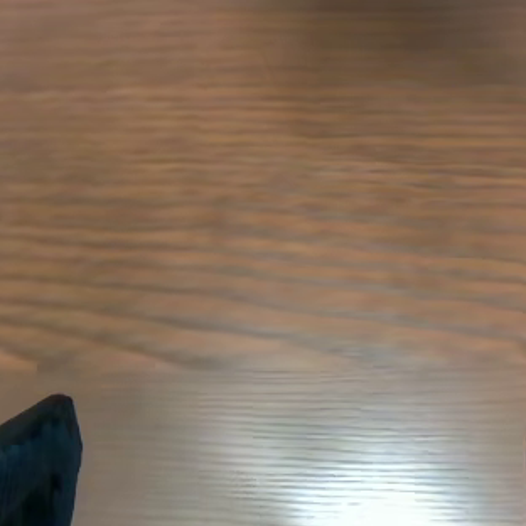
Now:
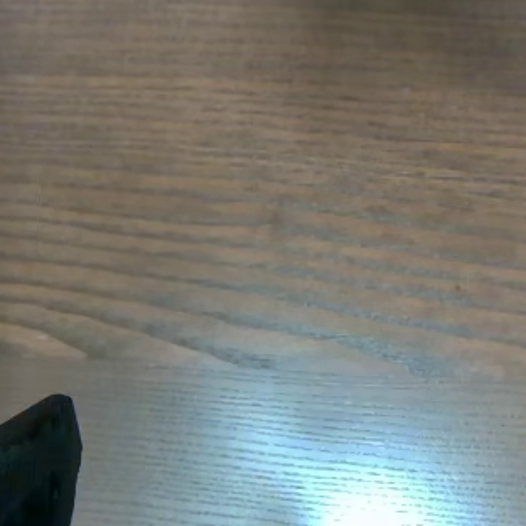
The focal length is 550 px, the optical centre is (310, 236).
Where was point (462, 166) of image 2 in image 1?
[394, 158]
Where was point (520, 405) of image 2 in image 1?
[467, 391]
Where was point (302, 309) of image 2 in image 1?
[246, 308]
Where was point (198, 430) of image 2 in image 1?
[151, 435]
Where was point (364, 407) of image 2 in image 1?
[313, 402]
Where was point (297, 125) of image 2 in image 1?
[230, 128]
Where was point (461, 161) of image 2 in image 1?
[392, 153]
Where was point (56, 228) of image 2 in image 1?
[2, 243]
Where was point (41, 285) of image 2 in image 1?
out of view
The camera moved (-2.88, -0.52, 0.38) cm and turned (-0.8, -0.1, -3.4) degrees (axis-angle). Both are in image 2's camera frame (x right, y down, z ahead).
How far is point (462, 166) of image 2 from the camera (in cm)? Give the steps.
In image 1: (394, 158)
Lens distortion: small
Without the rotation = (394, 158) rotated by (0.8, 0.1, 3.4) degrees = (400, 155)
Shift in x = 400 − 462 = -62 px
Pixels from centre = 400 − 310 = 90 px
Depth = (focal length × move right − pixels from centre × move ahead) / shift = (550 × (-2.88) − 90 × 0.38) / (-62) = (-1584 − 34.2) / (-62) = -1618.2 / (-62) = 26.1 cm
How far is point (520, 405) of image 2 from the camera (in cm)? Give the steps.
In image 1: (467, 391)
Lens distortion: small
Without the rotation = (467, 391) rotated by (0.8, 0.1, 3.4) degrees = (458, 392)
Shift in x = 458 − 520 = -62 px
Pixels from centre = 458 − 310 = 148 px
Depth = (focal length × move right − pixels from centre × move ahead) / shift = (550 × (-2.88) − 148 × 0.38) / (-62) = (-1584 − 56.24) / (-62) = -1640.24 / (-62) = 26.5 cm
